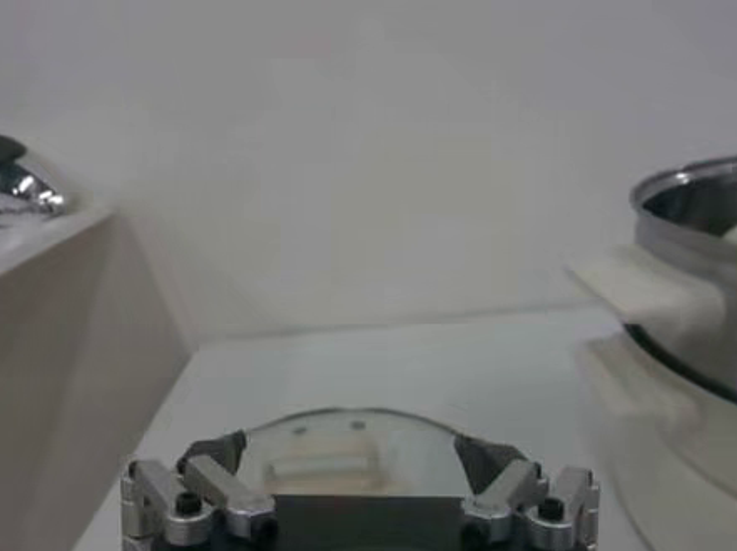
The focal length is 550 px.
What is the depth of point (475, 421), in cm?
50.7
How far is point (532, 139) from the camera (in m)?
0.621
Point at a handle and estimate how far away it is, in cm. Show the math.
Position in the image: (655, 298)
Edge pixels: (586, 261), (716, 326)
Size in the image = sqrt((716 - 586)**2 + (326 - 261)**2) = 145 px
Physical size ~ 7.4 cm
Depth = focal length * physical size / size in the image = 550 * 7.4 / 145 = 28.1 cm
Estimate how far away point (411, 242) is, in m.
0.677
